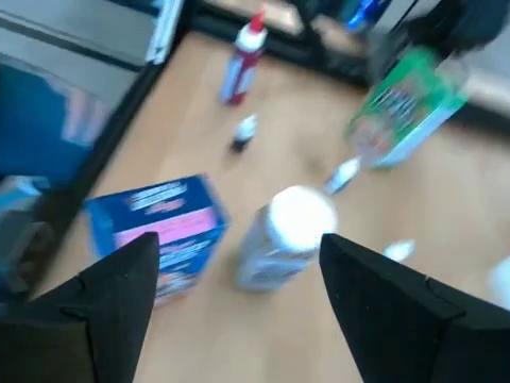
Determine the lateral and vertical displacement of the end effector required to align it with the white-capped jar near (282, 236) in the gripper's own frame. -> 3.8 cm to the right, 5.6 cm down
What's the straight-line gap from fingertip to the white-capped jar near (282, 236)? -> approximately 13.2 cm
